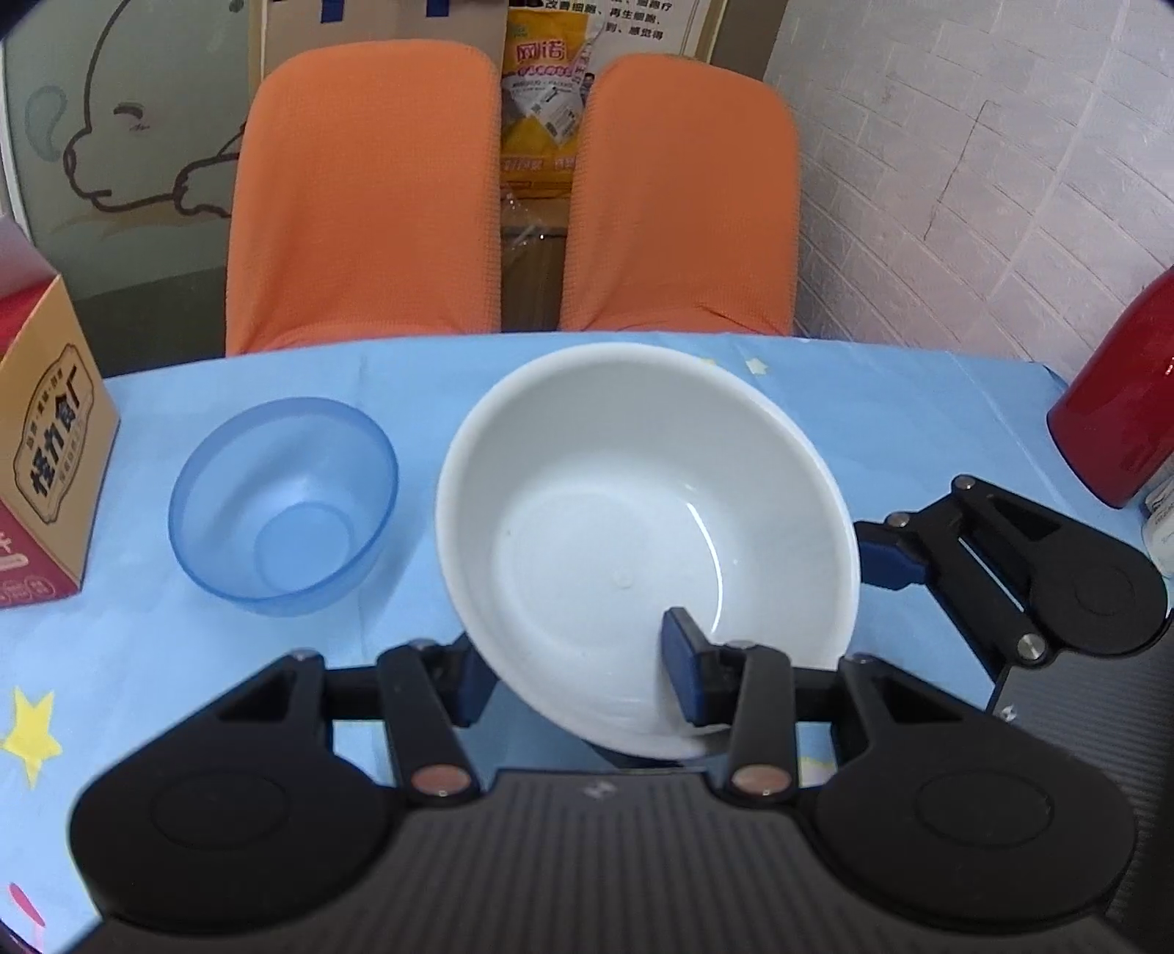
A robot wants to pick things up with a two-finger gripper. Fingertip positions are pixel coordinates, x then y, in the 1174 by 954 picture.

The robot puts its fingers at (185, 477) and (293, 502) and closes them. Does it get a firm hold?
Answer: Yes

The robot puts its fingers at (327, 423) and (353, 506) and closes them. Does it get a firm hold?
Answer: No

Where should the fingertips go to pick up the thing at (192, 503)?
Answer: [[180, 593], [252, 552]]

